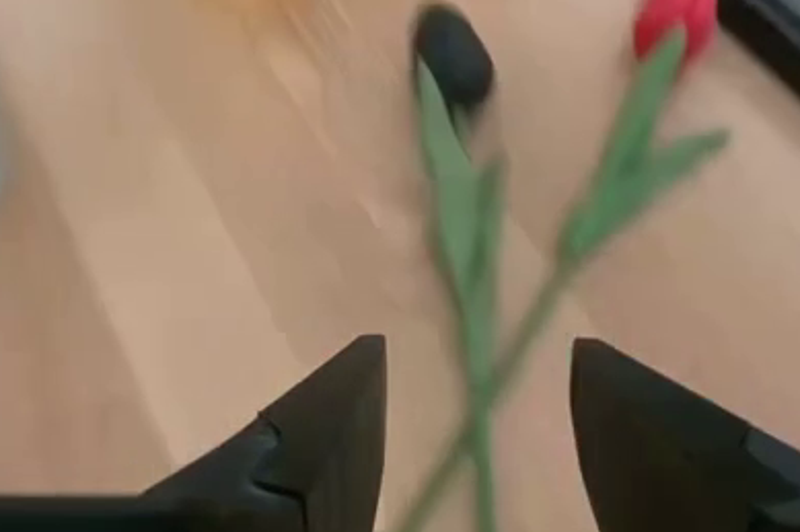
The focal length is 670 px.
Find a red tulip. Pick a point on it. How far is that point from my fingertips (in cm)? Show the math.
Where the fingertips would meet: at (485, 357), depth ≈ 10.9 cm
Red tulip: at (679, 5), depth ≈ 27.9 cm
Forward = object depth − fingertip depth = 27.9 − 10.9 = 17.0 cm
Right of the fingertips ≈ 9.9 cm
Down from the fingertips ≈ -12.0 cm
Straight-line distance = √(forward² + right² + down²) = √(17.0² + 9.9² + (-12.0)²) = 23.0 cm
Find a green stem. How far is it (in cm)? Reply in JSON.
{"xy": [506, 374], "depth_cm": 21.7}
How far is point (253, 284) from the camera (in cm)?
22.4
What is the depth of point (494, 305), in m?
0.23
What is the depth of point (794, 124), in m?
0.29
